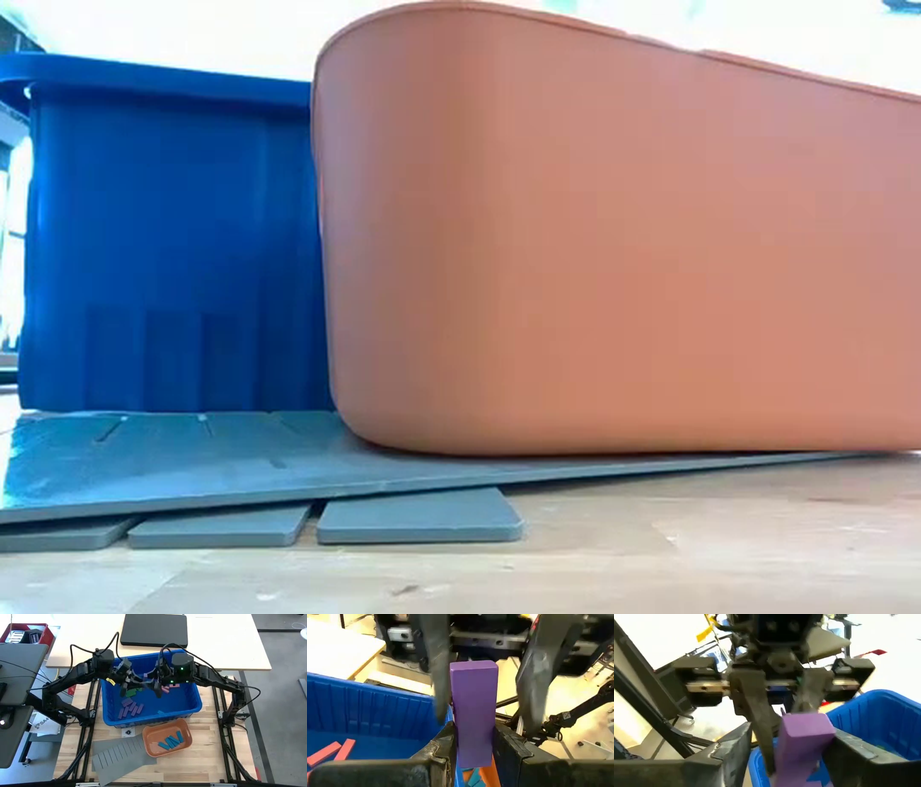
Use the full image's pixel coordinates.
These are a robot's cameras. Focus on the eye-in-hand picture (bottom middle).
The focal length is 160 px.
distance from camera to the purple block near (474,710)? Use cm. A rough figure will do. 9 centimetres, roughly.
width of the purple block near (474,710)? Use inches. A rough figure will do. Close to 1 inch.
